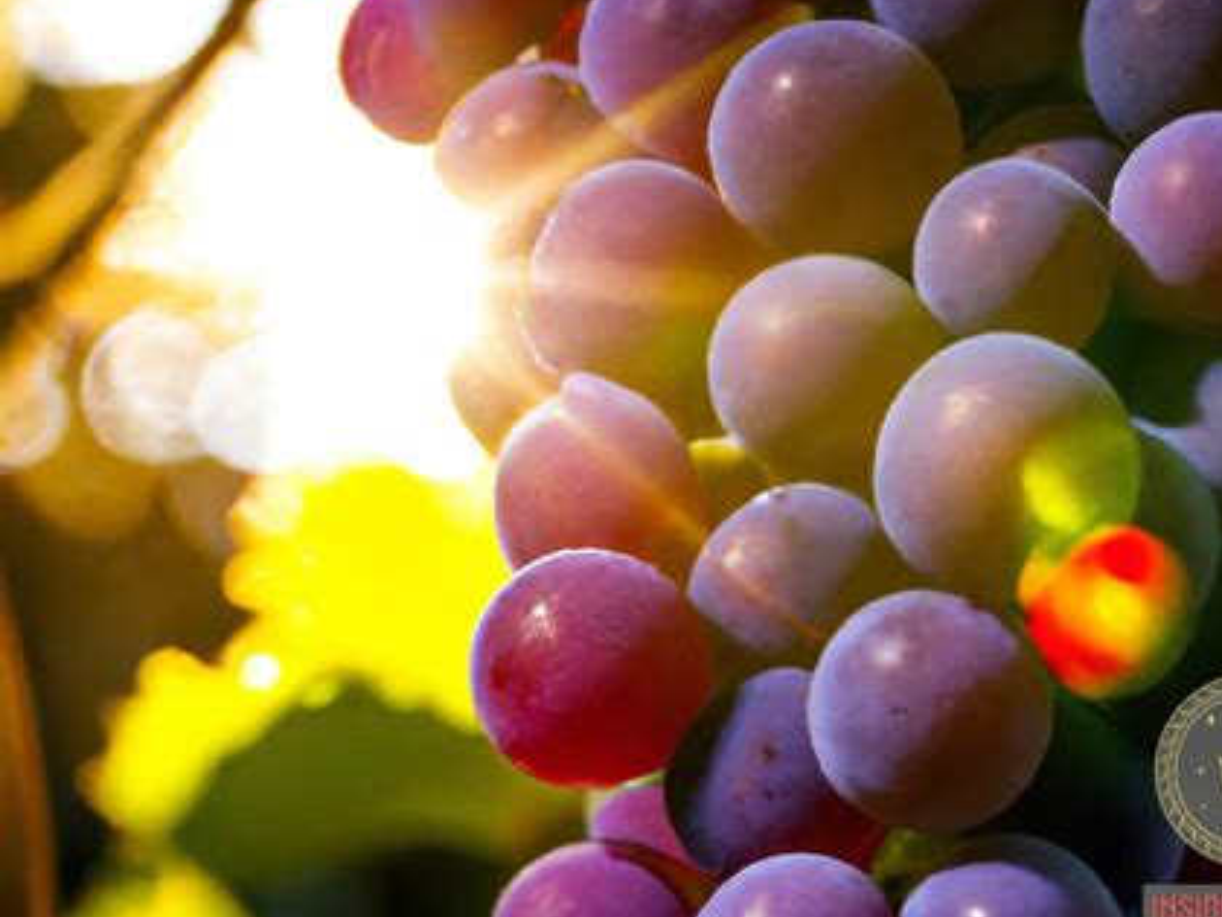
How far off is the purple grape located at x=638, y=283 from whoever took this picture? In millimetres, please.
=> 166 millimetres.
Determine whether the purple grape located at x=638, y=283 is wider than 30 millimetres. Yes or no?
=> No.
